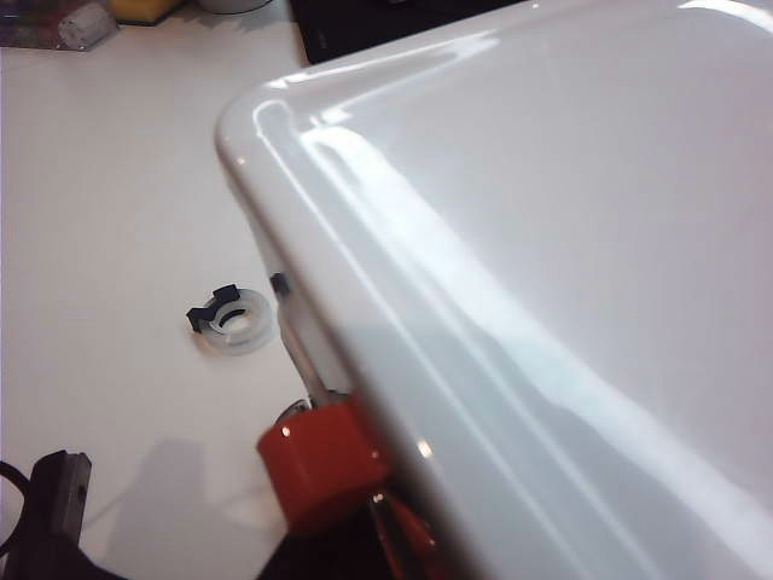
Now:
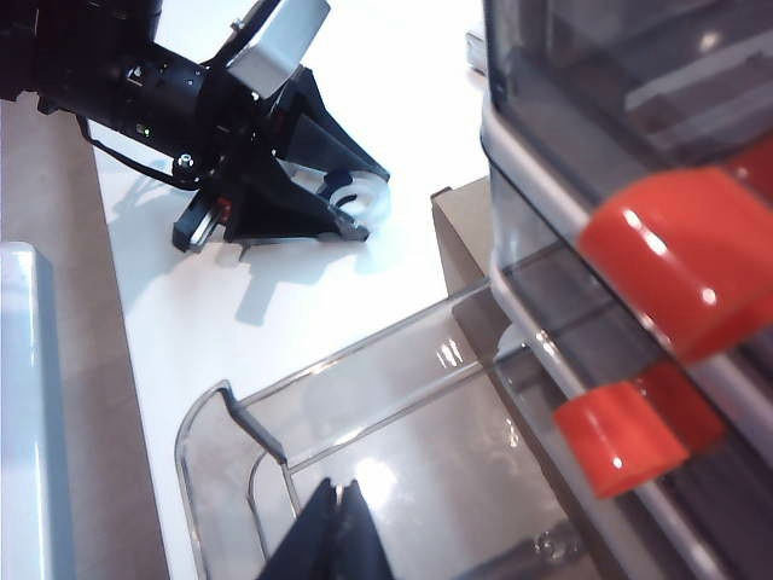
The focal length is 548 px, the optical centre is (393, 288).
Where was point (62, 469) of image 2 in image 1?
out of view
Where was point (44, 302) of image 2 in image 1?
out of view
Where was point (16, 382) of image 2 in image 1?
out of view
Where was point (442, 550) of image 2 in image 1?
out of view
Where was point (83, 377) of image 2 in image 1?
out of view
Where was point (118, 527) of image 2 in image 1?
out of view
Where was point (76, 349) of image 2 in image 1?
out of view
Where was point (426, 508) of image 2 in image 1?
out of view
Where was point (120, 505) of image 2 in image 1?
out of view
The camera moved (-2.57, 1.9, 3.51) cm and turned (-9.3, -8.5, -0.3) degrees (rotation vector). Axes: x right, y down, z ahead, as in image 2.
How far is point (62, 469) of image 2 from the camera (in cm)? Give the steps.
Same point in image 1: out of view, so can't triangulate
Depth by eye ≈ 31.6 cm
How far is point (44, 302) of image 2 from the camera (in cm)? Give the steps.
Same point in image 1: out of view, so can't triangulate
Depth by eye ≈ 38.7 cm
